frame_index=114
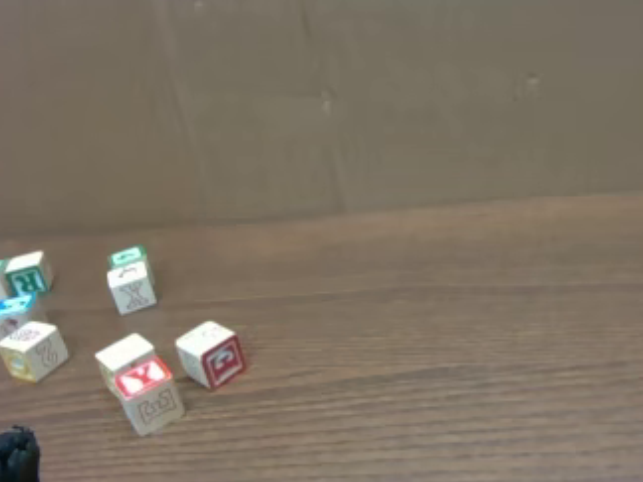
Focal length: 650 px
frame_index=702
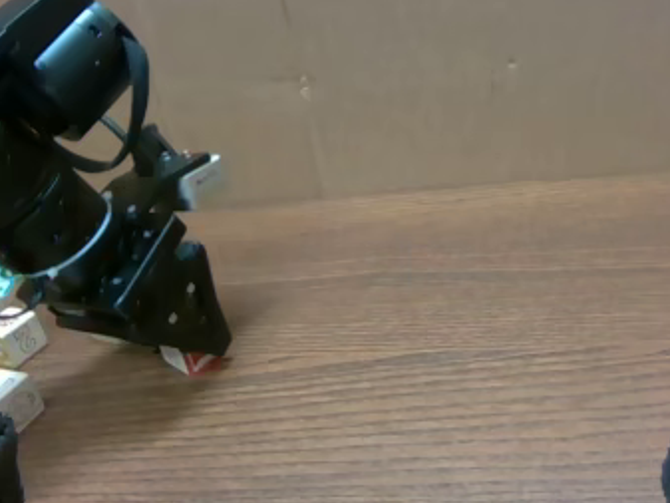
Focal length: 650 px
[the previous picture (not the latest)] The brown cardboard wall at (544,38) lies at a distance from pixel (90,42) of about 17.0 inches.
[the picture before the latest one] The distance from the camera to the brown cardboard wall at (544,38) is 21.0 inches.
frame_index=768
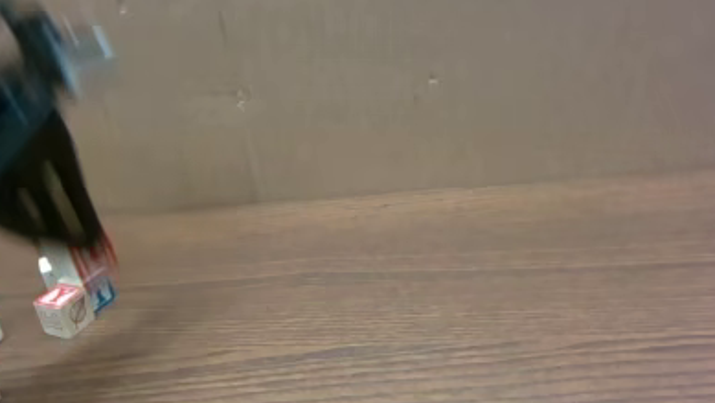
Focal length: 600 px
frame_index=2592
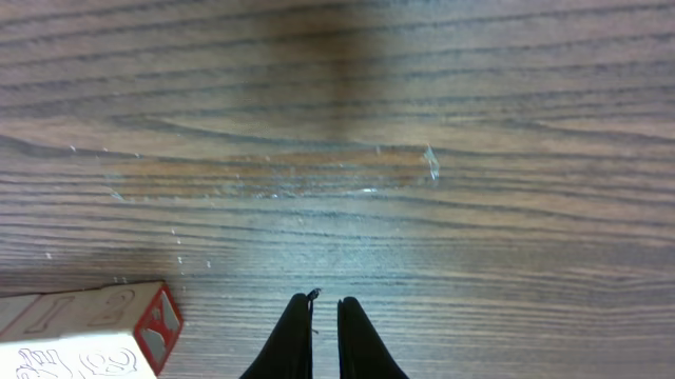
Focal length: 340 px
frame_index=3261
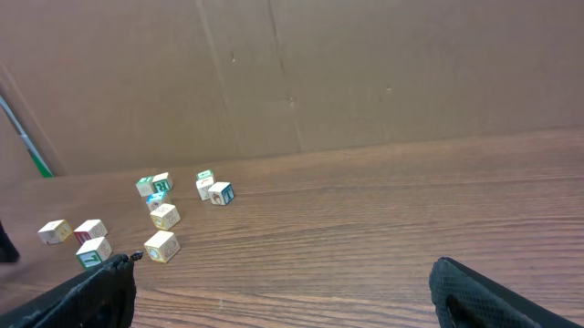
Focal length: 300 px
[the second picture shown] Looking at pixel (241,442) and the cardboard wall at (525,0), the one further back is the cardboard wall at (525,0).
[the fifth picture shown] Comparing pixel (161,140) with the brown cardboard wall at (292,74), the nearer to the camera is the brown cardboard wall at (292,74).
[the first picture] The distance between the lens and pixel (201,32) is 24.0 inches.
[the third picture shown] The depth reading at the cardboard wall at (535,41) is 22.3 inches.
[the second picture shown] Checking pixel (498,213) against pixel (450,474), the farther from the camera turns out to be pixel (498,213).
